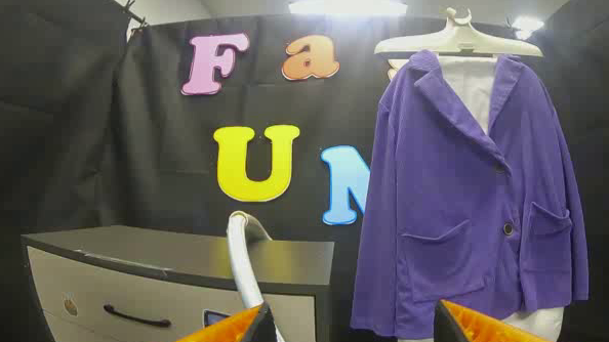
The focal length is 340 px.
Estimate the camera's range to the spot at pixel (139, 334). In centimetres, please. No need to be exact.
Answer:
Approx. 39 centimetres
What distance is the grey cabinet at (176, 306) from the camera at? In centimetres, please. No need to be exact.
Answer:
Approx. 38 centimetres
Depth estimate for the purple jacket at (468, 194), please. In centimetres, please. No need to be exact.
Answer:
Approx. 53 centimetres
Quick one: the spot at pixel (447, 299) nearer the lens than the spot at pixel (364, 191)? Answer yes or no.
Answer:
Yes
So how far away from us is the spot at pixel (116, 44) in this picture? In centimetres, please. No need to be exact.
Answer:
Approx. 123 centimetres
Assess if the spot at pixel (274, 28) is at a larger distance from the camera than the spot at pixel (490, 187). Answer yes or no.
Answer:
Yes
